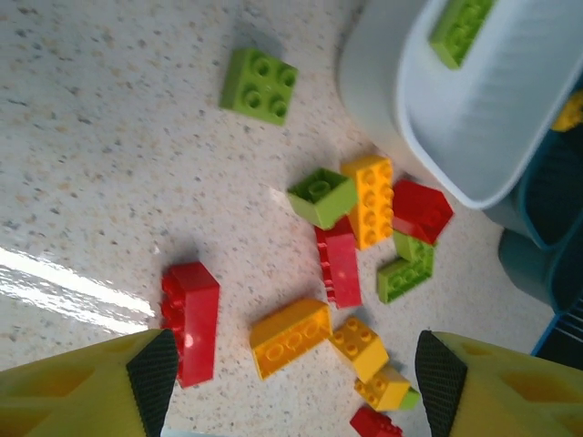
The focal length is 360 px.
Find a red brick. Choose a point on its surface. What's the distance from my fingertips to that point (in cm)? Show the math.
Where the fingertips would meet: pixel (296, 348), depth ≈ 9.3 cm
Red brick: pixel (189, 319), depth ≈ 18.6 cm
Forward = object depth - fingertip depth = 18.6 - 9.3 = 9.3 cm
Right of the fingertips ≈ -5.5 cm
Down from the fingertips ≈ 1.9 cm
Distance = √(forward² + right² + down²) = √(9.3² + (-5.5)² + 1.9²) = 11.0 cm
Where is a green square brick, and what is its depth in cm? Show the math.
Position in the image: (260, 84)
Edge pixels: (226, 75), (292, 94)
Span in pixels = √((292 - 226)² + (94 - 75)²) = 69 px
Physical span ≈ 3.5 cm
Depth = focal length · physical span / span in pixels = 360 · 3.5 / 69 = 18.3 cm
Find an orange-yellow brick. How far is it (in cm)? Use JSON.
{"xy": [290, 338], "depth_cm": 24.8}
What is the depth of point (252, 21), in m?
0.18
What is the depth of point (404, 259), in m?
0.32
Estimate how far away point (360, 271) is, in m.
0.30
